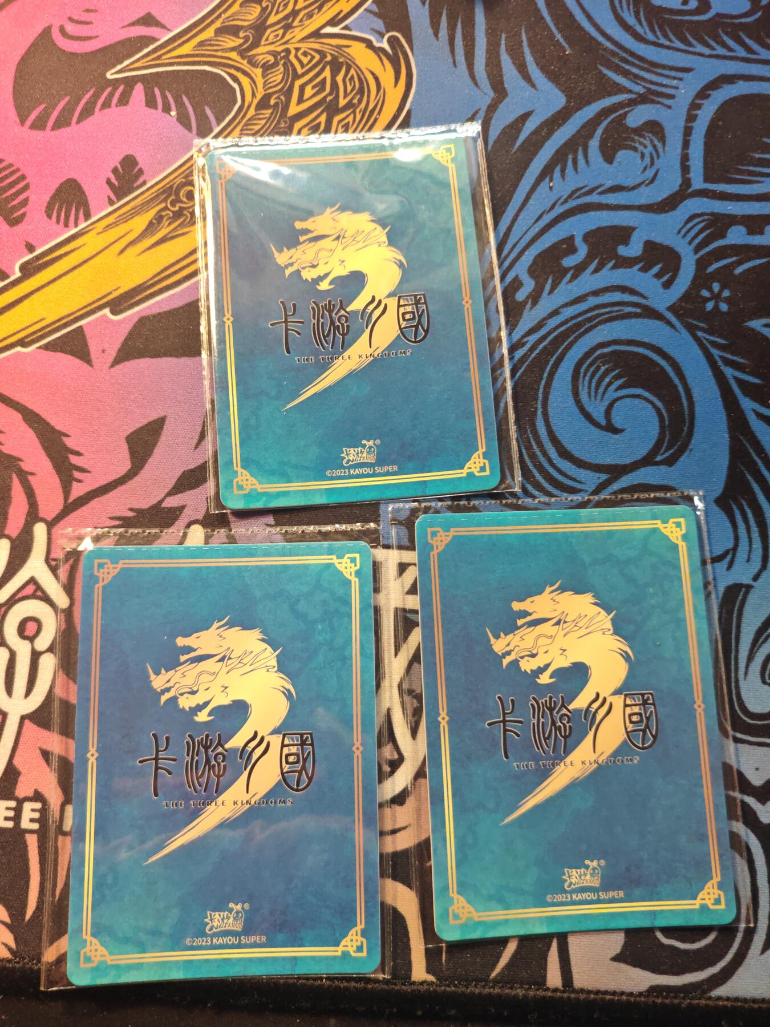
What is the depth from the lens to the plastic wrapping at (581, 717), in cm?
16.6
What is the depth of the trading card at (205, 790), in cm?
16.3
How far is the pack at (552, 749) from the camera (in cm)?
16.6
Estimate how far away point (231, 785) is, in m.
0.162
